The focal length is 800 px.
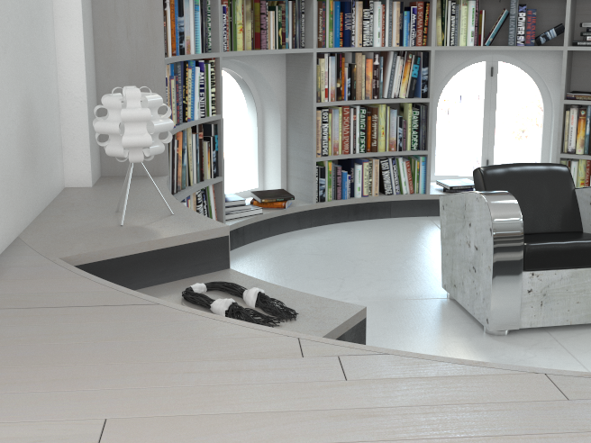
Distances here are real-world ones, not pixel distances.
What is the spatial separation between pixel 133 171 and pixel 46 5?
0.97m

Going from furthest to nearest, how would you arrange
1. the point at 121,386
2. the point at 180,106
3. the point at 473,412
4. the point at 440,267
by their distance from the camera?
the point at 440,267 → the point at 180,106 → the point at 121,386 → the point at 473,412

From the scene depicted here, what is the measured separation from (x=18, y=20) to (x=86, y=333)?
4.96 feet

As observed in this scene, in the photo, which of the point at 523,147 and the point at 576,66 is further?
the point at 523,147

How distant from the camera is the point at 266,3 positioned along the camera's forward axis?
17.3ft

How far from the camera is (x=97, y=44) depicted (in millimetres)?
3922

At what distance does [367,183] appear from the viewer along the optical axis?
5.97m

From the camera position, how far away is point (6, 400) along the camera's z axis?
167 cm

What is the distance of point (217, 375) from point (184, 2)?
10.5 feet

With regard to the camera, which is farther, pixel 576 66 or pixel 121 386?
pixel 576 66

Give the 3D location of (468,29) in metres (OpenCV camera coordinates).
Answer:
(1.27, -1.41, 5.84)

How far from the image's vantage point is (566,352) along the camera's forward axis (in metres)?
3.63

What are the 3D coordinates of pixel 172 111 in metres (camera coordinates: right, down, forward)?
(-0.66, -0.60, 4.29)

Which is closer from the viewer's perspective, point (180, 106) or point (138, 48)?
point (138, 48)

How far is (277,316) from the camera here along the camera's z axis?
2.61 meters

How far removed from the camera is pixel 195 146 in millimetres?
4770

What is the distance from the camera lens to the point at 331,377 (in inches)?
70.0

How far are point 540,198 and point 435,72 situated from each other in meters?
2.26

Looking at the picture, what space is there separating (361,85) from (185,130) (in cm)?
168

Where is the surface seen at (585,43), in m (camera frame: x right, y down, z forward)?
(2.04, -1.25, 5.61)

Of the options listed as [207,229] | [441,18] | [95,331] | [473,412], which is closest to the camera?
[473,412]

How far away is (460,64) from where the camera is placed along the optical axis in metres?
6.29

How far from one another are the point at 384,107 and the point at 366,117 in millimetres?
157
